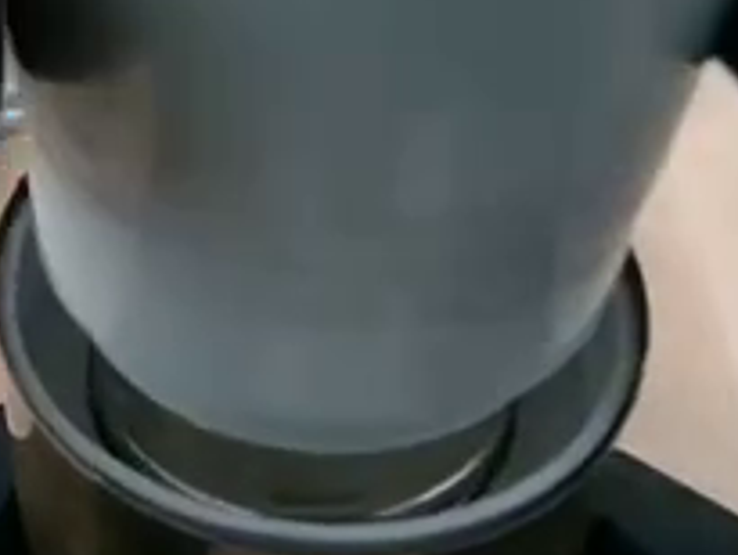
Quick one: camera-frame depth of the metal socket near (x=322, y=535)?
Somewhere near 2.5 in.

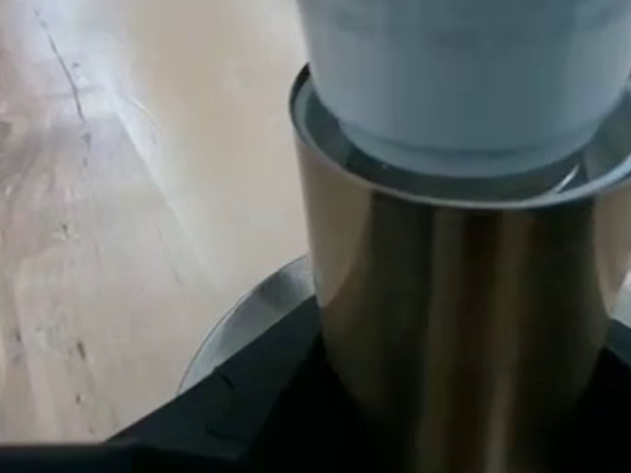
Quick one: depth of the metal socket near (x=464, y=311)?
Somewhere near 2.4 in.

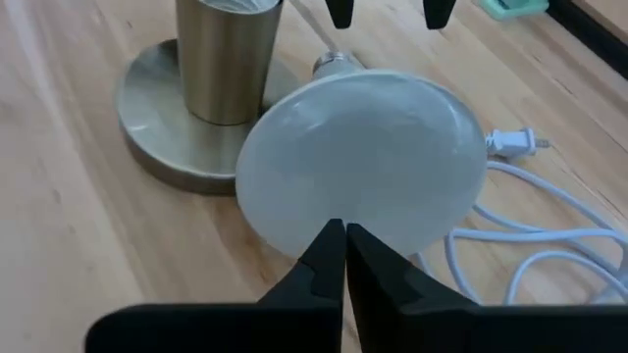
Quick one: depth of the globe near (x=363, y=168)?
Somewhere near 4.7 in.

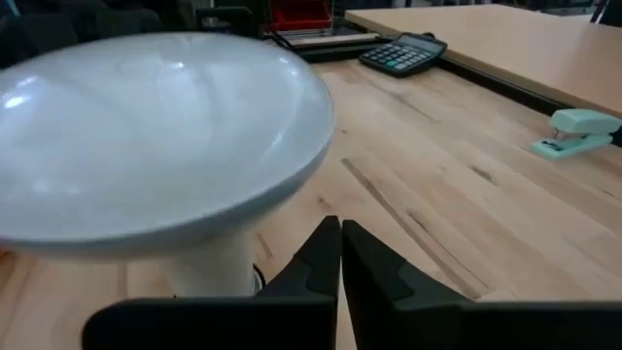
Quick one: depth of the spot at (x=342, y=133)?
Somewhere near 12.0 in.

